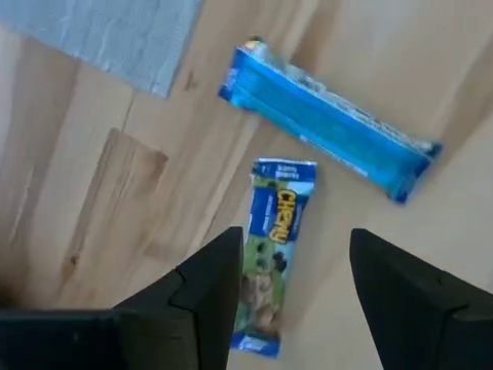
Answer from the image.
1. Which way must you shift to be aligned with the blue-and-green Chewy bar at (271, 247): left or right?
Left!
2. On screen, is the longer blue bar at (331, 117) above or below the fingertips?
In the photo, the longer blue bar at (331, 117) is above the fingertips.
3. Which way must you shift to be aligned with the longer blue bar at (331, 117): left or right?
Right!
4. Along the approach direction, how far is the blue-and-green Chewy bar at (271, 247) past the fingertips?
8.9 cm in the pointing direction.
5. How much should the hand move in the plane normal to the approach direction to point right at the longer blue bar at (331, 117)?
You'd move 2.3 cm right and 2.9 cm up.
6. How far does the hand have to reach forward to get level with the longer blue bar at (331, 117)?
Around 9.3 cm forward.
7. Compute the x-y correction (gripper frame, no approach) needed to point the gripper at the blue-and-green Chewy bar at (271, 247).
Move 1.0 cm left and 5.2 cm down.
